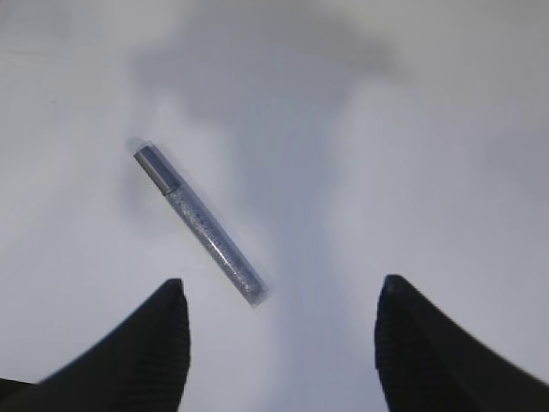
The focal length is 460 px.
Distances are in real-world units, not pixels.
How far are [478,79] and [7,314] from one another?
13.96 inches

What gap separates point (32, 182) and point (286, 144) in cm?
16.4

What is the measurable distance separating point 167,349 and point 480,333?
31.7cm

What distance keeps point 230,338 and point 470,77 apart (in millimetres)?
249

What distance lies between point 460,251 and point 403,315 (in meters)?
0.266

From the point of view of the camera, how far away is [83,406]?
0.068 meters

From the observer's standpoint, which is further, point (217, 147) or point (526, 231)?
point (526, 231)

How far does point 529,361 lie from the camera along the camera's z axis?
0.361m

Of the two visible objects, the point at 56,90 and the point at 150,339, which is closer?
the point at 150,339

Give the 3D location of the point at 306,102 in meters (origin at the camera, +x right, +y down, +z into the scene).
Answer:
(0.022, -0.070, 0.309)

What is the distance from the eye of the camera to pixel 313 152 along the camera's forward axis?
31.5 cm

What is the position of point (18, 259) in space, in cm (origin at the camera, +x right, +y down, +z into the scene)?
(-16.4, 3.4, 30.3)

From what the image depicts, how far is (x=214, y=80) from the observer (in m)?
0.300

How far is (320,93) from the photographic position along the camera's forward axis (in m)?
0.310

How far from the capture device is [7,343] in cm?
31.0

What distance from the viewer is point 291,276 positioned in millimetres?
327

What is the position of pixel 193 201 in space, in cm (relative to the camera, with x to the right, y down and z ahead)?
(-5.3, -0.3, 30.6)

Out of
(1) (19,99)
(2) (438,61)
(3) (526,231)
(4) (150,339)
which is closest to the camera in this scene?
(4) (150,339)

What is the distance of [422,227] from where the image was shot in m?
0.333

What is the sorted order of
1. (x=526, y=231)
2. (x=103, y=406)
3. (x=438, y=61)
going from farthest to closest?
1. (x=526, y=231)
2. (x=438, y=61)
3. (x=103, y=406)

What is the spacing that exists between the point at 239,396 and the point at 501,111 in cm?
27.7

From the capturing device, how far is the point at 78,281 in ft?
1.016

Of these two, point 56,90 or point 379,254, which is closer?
point 56,90
